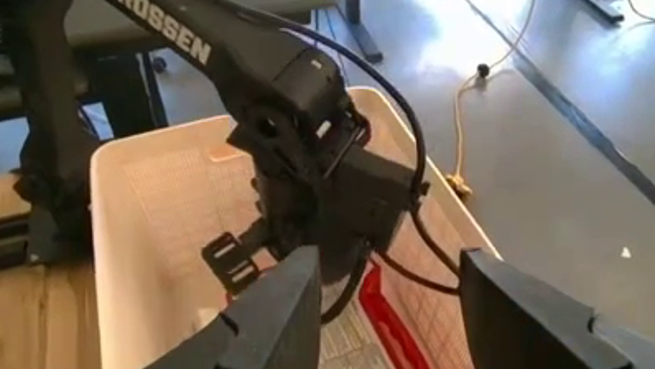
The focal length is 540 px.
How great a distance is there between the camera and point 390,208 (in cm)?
39.7

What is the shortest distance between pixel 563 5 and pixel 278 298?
11.045ft

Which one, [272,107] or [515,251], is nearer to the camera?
[272,107]

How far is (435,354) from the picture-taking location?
20.66 inches

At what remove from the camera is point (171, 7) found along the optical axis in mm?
368

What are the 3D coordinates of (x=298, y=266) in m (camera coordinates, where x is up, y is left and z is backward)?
(-0.015, 0.005, -0.097)

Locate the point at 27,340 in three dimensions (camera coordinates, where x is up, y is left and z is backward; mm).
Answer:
(-178, 343, -621)

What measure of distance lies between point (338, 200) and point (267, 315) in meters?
0.331

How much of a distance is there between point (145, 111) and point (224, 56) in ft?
2.185

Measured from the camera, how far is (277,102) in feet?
1.187

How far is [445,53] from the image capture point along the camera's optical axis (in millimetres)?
2648

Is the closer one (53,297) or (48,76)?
(48,76)

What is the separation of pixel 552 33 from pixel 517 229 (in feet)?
4.692

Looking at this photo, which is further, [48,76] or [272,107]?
[48,76]

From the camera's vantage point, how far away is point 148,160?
0.545 meters

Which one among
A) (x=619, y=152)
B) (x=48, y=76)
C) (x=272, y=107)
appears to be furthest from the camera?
(x=619, y=152)

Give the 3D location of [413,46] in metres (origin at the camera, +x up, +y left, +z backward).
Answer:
(0.702, -0.444, -2.702)

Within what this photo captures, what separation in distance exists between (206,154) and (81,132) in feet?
0.501

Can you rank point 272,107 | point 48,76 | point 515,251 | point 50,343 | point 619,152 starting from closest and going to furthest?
1. point 272,107
2. point 48,76
3. point 50,343
4. point 515,251
5. point 619,152

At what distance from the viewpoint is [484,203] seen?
1930 millimetres

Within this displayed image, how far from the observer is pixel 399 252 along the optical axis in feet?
1.945

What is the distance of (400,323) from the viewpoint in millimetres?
531

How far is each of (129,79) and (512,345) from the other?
36.71 inches
